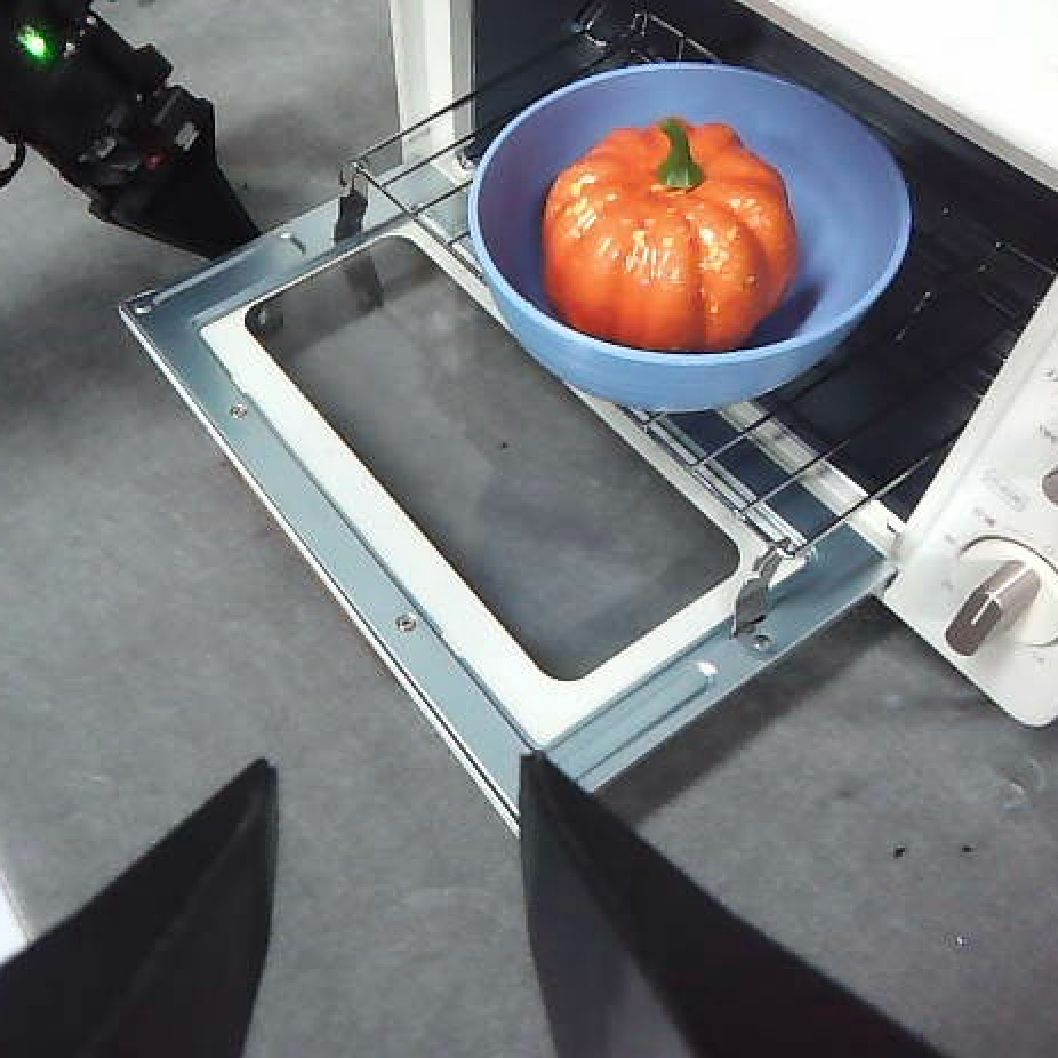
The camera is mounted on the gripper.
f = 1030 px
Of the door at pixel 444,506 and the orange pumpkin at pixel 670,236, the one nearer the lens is the orange pumpkin.
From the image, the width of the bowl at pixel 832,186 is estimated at 13.3 cm.
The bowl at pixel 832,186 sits 34.9 cm from the camera.
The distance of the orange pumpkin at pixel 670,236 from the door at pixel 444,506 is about 15.8 cm.
